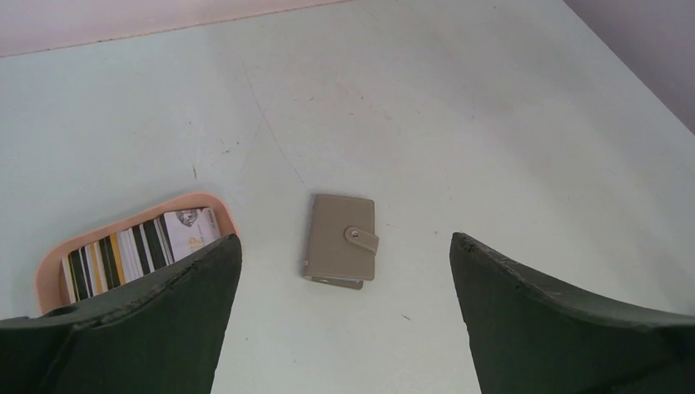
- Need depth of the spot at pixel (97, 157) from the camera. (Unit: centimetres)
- Roughly 44.9 centimetres
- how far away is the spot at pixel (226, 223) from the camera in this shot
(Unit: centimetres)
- Roughly 41.4 centimetres
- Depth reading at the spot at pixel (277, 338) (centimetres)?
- Roughly 38.1 centimetres
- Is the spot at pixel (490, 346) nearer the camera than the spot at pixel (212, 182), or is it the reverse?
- The spot at pixel (490, 346)
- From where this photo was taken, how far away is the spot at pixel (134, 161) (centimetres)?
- Roughly 45.3 centimetres
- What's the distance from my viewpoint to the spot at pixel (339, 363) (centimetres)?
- Roughly 37.8 centimetres
